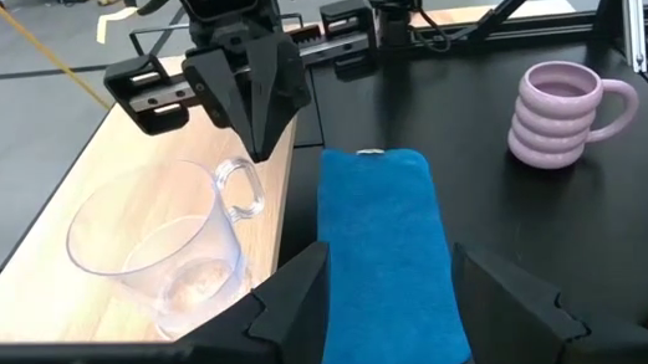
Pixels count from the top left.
Rotate this image 180 degrees: would the lilac mug then appear higher than the cup? -> no
Would you need to add to the lilac mug's x-coordinate to reach the centre's x? -> no
In the picture, is moving to the lilac mug from the centre a move away from or towards the left edge? -> away from
Were the cup dragged directly toward the gripper, would it drift right or left in this view? -> right
A rope from the camera is just long enough to reach the cup. Would it reach the lilac mug too? -> no
With only the camera's flash lighting them and equally reflective surfaces, which should I tell someone will look brighter, the cup or the lilac mug? -> the cup
